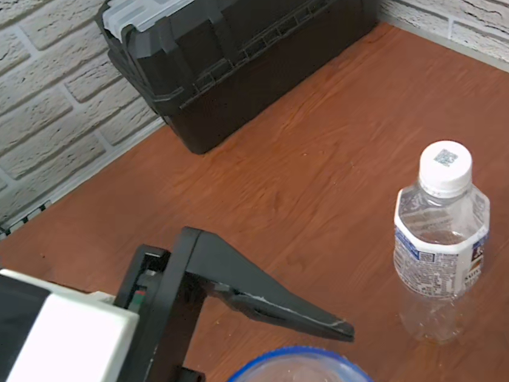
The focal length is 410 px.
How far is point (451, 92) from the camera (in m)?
0.592
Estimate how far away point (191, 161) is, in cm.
61.3
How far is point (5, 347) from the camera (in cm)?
9.1
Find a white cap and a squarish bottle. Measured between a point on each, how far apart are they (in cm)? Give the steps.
White cap: pixel (444, 165), depth ≈ 24.2 cm
Squarish bottle: pixel (444, 211), depth ≈ 25.8 cm
Offset across the image ≈ 2.6 cm
Depth offset = 25.8 - 24.2 = 1.6 cm
Distance = √(offset across the image² + depth offset²) = √(2.6² + 1.6²) = 3.1 cm
